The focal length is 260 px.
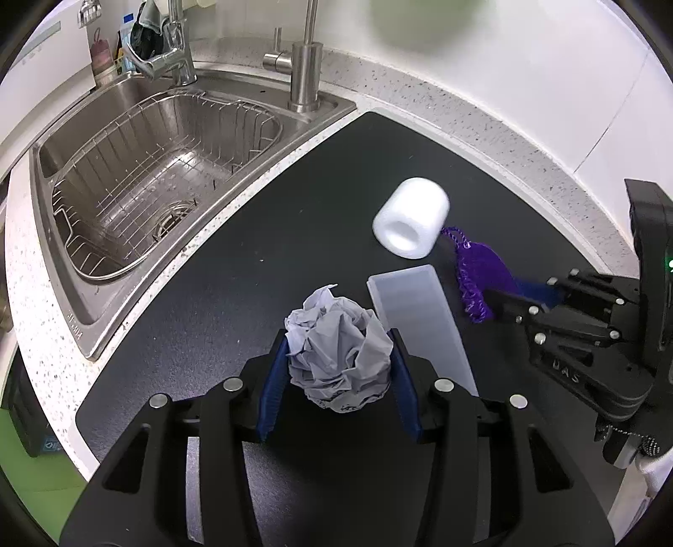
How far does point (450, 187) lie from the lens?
238mm

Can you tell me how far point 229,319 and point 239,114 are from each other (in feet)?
0.960

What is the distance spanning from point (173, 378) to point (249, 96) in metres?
0.360

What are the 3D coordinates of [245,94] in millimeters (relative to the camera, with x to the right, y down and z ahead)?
(-131, -259, 295)

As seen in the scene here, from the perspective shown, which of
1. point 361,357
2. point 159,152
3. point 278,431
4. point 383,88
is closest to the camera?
point 361,357

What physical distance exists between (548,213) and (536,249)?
100 millimetres

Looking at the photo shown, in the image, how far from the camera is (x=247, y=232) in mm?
181

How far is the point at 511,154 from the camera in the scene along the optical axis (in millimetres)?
264

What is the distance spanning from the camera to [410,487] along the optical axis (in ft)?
0.371

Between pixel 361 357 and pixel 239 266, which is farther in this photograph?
pixel 239 266

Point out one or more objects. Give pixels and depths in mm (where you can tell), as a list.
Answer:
- white foam cylinder (412, 221): 156 mm
- crumpled grey paper ball (338, 353): 100 mm
- pouch (480, 269): 170 mm
- black mat (294, 210): 195 mm
- translucent plastic lid (420, 324): 157 mm
- wire basket (160, 185)

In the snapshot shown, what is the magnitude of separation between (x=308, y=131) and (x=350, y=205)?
112 mm

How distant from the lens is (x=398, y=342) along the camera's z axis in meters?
0.102

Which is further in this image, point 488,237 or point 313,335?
point 488,237

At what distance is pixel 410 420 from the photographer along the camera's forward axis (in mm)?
71

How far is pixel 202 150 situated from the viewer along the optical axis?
37.8 cm

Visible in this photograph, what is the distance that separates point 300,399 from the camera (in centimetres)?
13.4

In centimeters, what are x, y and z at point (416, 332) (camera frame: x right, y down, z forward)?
(5.0, 3.7, 15.4)
